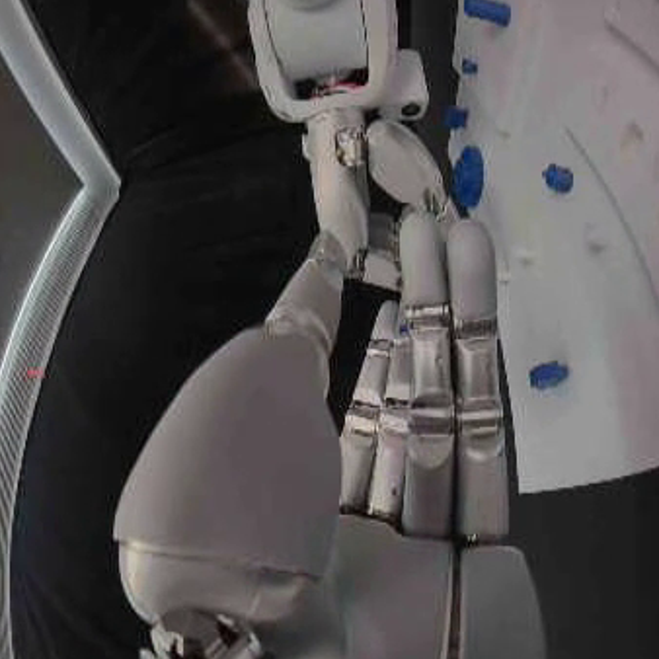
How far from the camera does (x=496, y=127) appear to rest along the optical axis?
20.9 cm

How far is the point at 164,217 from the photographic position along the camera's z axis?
1.071 metres

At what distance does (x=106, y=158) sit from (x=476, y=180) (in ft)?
5.409

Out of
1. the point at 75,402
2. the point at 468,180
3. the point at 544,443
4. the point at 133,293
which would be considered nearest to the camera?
the point at 544,443

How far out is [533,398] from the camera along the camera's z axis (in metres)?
0.167

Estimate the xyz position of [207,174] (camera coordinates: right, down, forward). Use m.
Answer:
(-0.583, -0.619, 1.151)

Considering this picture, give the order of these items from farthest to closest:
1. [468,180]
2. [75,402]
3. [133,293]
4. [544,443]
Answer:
[133,293]
[75,402]
[468,180]
[544,443]

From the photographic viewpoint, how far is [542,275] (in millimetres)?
162

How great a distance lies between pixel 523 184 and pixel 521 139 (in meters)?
0.031

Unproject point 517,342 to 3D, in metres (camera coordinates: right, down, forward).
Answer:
(0.159, 0.006, 0.195)

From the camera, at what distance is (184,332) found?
0.811m

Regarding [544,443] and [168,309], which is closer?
[544,443]

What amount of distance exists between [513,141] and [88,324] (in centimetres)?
135.2

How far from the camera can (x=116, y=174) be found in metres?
1.097

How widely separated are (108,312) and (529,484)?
129.4 cm

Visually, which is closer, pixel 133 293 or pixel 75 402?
pixel 75 402

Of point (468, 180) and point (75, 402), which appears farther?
point (75, 402)

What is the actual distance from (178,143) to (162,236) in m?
0.526

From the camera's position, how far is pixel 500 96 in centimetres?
18.5

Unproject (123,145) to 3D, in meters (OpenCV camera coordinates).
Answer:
(-1.139, -0.871, 1.111)

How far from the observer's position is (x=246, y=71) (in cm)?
100.4

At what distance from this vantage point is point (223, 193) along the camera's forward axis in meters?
1.078

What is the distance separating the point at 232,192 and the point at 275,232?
1.050ft
